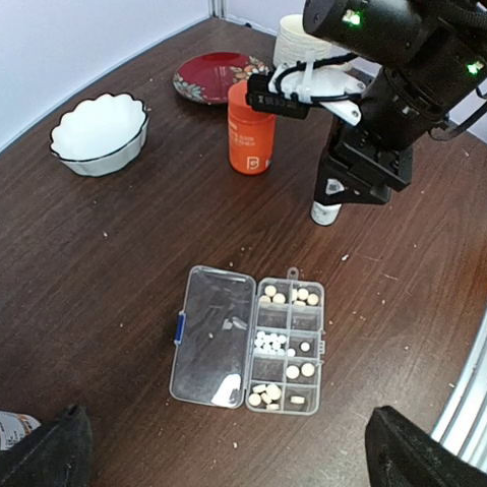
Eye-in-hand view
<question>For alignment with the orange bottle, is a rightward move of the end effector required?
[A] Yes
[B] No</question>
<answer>[A]</answer>
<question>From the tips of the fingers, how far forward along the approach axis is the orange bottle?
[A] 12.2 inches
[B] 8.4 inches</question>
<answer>[A]</answer>
